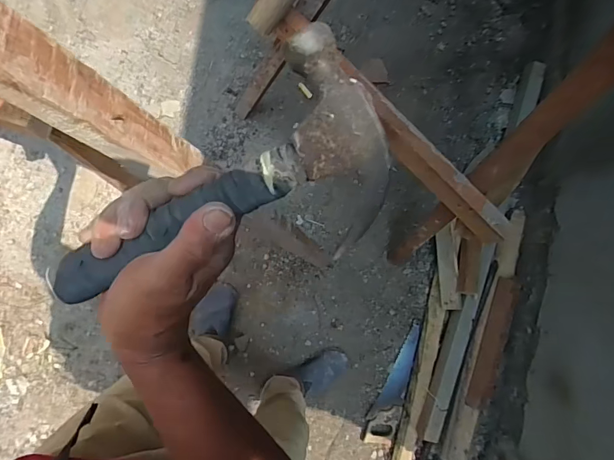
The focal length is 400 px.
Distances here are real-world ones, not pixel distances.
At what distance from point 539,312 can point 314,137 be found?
1255mm

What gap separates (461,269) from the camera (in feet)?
4.172

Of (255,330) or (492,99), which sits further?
(492,99)

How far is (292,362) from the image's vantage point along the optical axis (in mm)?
1250

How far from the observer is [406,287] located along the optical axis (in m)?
1.335

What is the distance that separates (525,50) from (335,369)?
54.03 inches

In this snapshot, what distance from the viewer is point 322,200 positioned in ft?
4.334

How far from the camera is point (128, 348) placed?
258 millimetres

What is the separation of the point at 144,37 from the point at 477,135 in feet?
3.864

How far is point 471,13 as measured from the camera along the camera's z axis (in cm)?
153.0

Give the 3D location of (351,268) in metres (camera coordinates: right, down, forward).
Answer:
(0.142, 0.125, 1.300)

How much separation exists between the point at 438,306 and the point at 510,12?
3.806 feet

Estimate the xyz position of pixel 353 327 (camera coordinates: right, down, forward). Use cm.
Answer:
(14.7, 31.1, 128.5)

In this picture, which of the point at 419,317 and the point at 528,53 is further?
the point at 528,53

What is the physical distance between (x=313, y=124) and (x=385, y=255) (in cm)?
112.3

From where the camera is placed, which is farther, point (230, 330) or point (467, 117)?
point (467, 117)

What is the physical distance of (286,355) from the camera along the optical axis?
1.250 meters

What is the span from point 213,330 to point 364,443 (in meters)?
0.611

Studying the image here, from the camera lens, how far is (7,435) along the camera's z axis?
4.043 ft

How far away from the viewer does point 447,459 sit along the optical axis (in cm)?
128.7

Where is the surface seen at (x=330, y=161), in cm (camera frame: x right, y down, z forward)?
(1.3, -3.9, 22.8)
